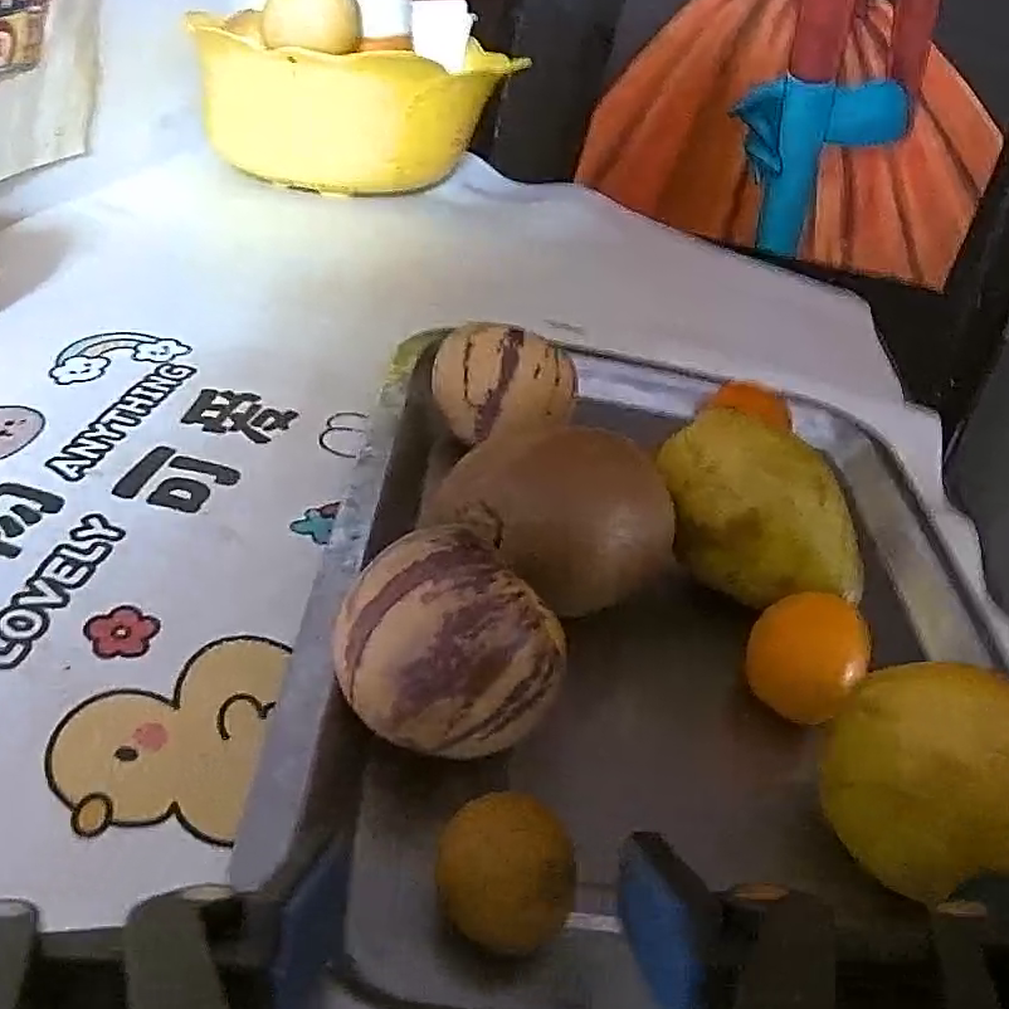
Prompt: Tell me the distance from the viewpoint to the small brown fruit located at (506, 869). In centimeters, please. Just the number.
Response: 16.2

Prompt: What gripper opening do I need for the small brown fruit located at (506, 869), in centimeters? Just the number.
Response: 2.6

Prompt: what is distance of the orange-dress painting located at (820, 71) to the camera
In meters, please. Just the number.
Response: 0.836

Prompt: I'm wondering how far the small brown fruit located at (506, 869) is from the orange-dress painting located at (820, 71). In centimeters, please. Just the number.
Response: 100.4

